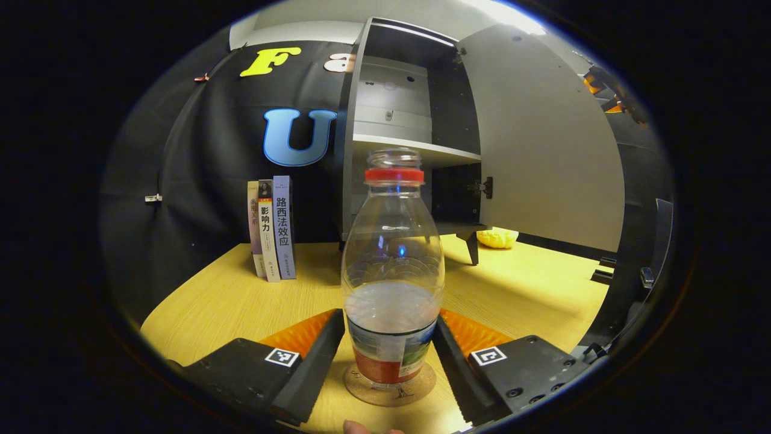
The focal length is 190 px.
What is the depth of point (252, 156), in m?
0.60
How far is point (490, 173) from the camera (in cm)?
41.7
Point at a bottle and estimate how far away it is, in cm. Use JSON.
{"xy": [392, 275], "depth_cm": 9.4}
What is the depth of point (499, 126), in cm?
36.4
